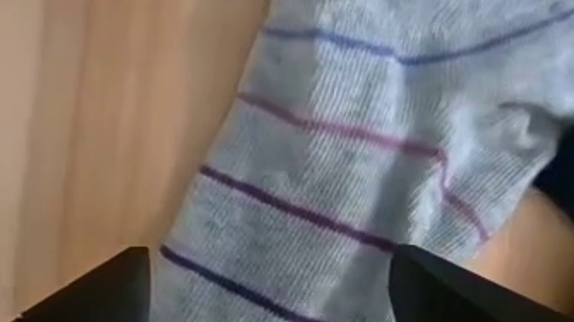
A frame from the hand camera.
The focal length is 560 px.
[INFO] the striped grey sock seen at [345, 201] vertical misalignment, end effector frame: 1.2 cm up
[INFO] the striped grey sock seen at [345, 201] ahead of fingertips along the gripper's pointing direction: 1.1 cm
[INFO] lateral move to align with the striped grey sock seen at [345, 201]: 1.3 cm to the right
